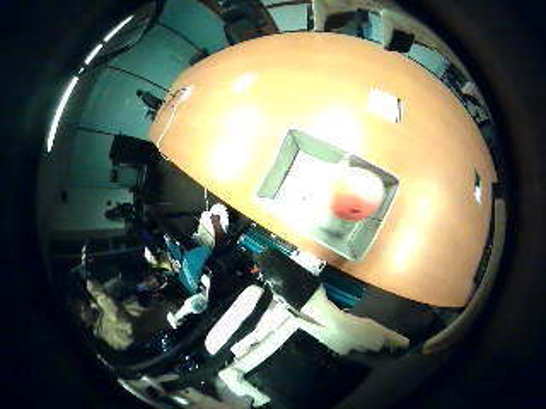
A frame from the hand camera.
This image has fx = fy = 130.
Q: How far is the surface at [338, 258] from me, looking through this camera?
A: 41.5 centimetres
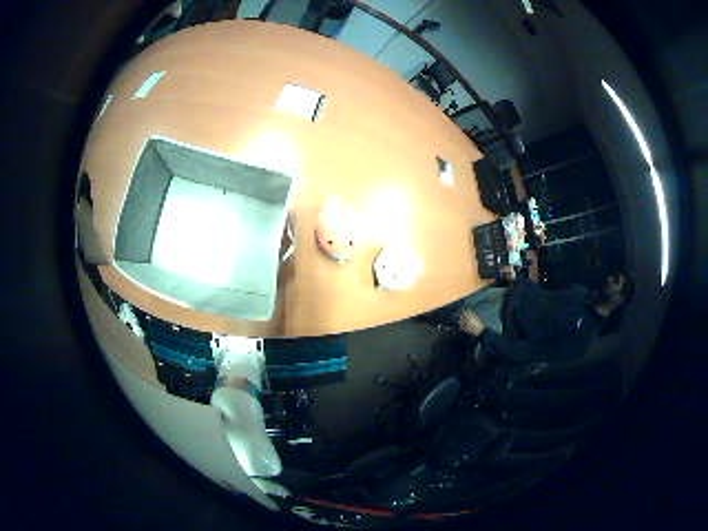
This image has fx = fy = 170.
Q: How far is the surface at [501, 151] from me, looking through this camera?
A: 218.2 centimetres
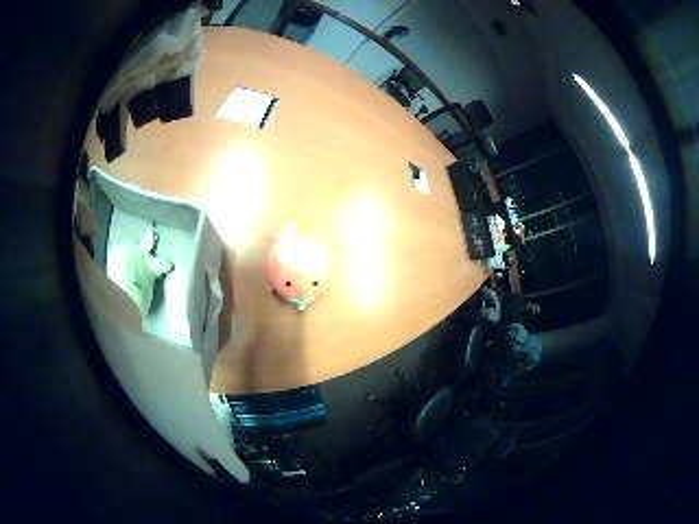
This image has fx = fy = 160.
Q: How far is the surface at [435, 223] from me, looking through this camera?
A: 80.2 centimetres
